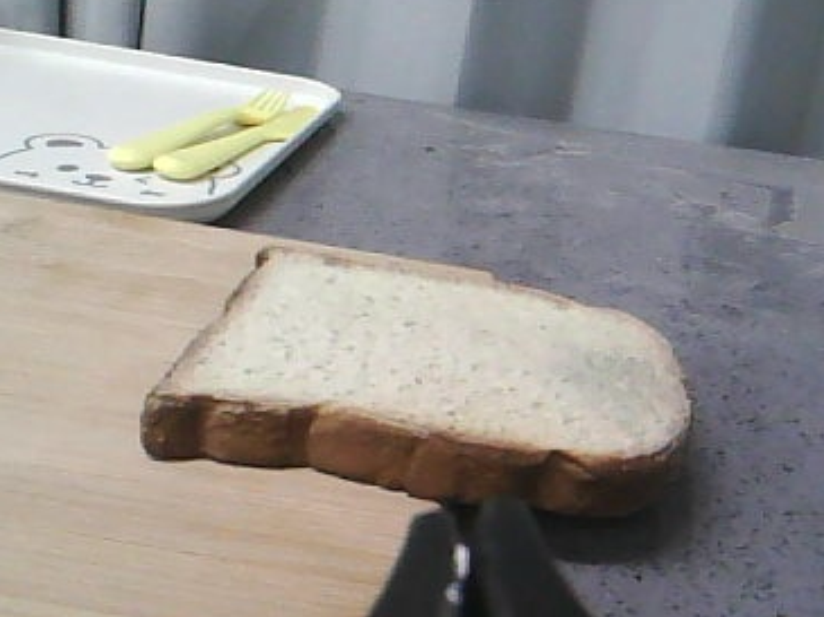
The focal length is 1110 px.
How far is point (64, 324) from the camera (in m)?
0.34
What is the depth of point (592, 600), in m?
0.28
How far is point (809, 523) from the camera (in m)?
0.32
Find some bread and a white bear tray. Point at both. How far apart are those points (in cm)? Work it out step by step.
Bread: pixel (427, 380), depth ≈ 30.2 cm
White bear tray: pixel (1, 107), depth ≈ 59.0 cm
Gap across the image ≈ 26.2 cm
Depth gap = 59.0 − 30.2 = 28.8 cm
Total distance = √(gap across the image² + depth gap²) = √(26.2² + 28.8²) = 38.9 cm
